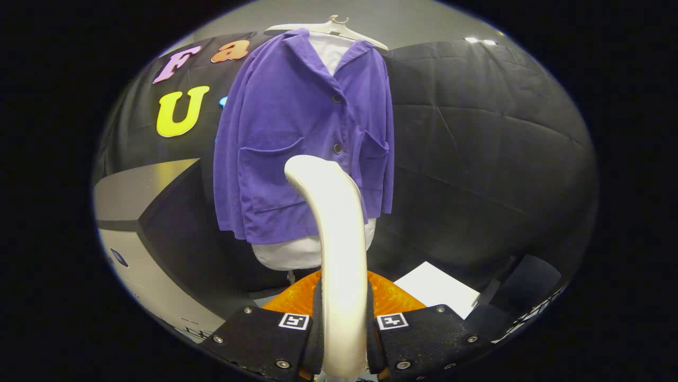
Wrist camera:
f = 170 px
Comparing how far the purple jacket at (296, 138) and the white shirt at (296, 254) are from the camera, the nearer is the purple jacket.
Along the camera's viewing axis, the spot at (361, 189) is forty centimetres out.
From the viewpoint of this photo, the spot at (283, 168) is thirty-two centimetres away.
The spot at (356, 172) sits thirty-six centimetres from the camera.
Between the spot at (340, 97) and the spot at (318, 246), the object deeper in the scene is the spot at (318, 246).
Along the camera's viewing axis, the spot at (486, 242) is fifty-four centimetres out.
